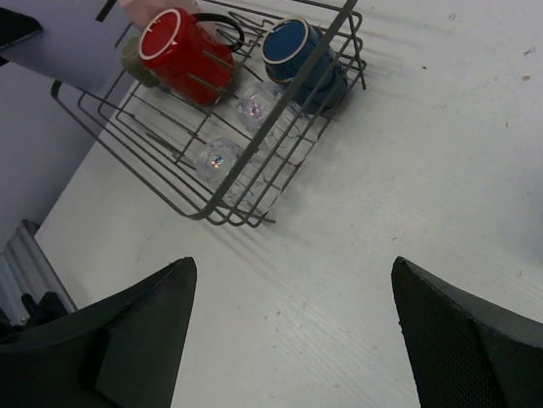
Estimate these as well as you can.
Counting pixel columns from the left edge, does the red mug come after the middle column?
no
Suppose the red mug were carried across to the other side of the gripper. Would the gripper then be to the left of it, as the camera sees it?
yes
